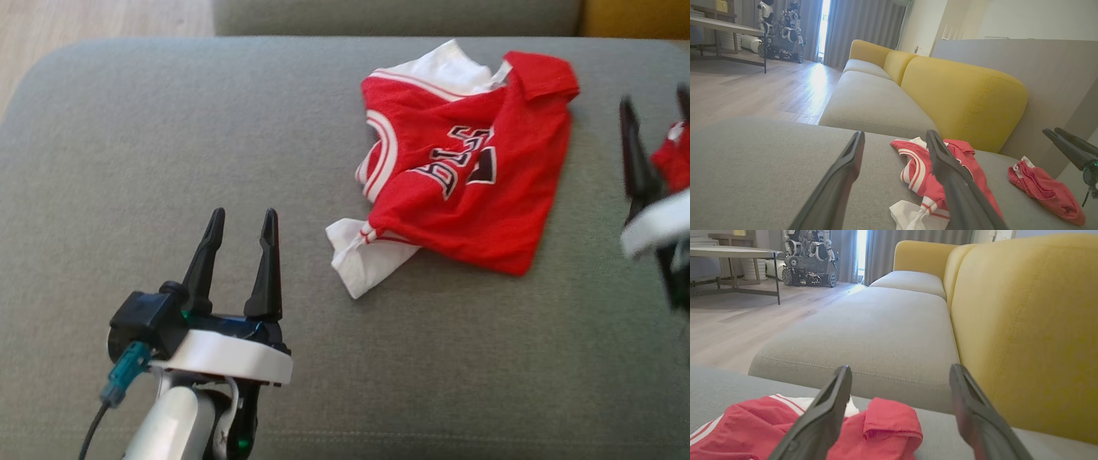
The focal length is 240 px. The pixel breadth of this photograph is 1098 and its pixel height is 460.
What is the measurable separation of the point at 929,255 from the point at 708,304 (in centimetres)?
214.3

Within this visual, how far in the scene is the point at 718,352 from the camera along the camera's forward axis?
129.9 cm

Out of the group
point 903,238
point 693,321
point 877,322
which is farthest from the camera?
point 903,238

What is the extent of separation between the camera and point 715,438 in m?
0.241

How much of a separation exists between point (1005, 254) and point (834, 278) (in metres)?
3.049

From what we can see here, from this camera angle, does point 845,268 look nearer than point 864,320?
No

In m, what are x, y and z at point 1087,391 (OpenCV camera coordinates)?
(0.366, 0.088, 0.446)

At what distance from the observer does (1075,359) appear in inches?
16.90

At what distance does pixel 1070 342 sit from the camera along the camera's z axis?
16.60 inches

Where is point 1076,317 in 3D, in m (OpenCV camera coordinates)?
(0.311, -0.047, 0.407)

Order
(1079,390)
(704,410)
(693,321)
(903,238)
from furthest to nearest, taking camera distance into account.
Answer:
(903,238)
(693,321)
(1079,390)
(704,410)

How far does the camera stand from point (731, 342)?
143.0cm

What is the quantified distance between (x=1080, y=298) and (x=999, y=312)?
13.3 cm

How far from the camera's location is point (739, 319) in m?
1.795

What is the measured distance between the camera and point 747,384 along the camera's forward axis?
423 mm

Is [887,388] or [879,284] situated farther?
[879,284]

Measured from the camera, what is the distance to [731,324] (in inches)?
66.30

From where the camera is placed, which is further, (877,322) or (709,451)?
(877,322)

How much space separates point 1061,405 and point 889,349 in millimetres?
402

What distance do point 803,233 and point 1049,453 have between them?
3.879 m

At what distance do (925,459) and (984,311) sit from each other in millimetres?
416

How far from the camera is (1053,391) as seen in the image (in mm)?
456

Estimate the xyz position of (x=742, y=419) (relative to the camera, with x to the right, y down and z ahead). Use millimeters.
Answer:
(-172, 84, 272)
